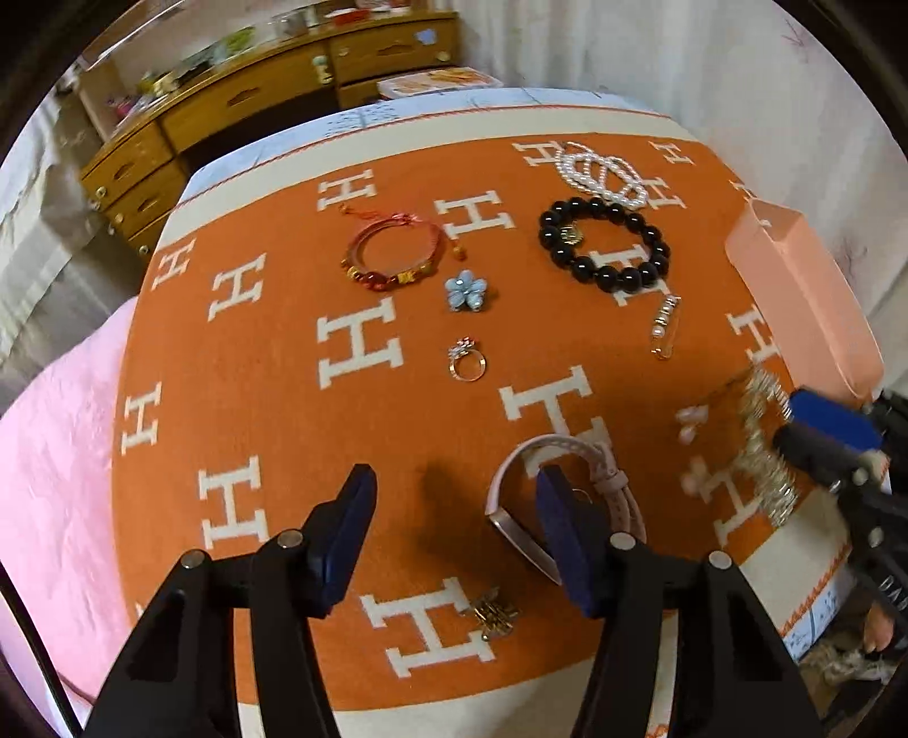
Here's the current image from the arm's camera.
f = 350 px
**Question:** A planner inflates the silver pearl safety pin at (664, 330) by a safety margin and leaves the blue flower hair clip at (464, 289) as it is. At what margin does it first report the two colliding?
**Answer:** 9.7 centimetres

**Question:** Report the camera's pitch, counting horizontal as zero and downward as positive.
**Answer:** 65 deg

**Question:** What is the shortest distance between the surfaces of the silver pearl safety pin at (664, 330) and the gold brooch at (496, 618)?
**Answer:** 14.6 centimetres

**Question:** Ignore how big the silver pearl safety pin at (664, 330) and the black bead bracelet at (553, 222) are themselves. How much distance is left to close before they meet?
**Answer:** 1.2 centimetres

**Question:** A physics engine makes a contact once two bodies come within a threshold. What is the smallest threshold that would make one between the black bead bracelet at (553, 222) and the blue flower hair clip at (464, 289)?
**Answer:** 4.9 centimetres

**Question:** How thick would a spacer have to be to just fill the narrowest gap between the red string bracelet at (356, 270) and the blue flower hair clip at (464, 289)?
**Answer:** 2.2 centimetres

